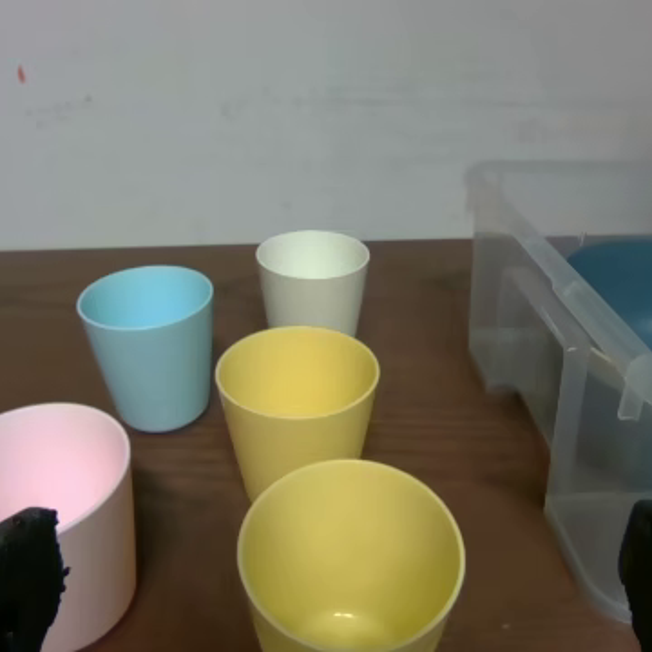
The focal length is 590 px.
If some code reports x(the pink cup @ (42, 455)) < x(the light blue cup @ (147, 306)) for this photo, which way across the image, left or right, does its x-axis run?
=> right
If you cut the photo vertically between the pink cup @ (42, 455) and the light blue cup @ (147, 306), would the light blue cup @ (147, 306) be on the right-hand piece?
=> yes
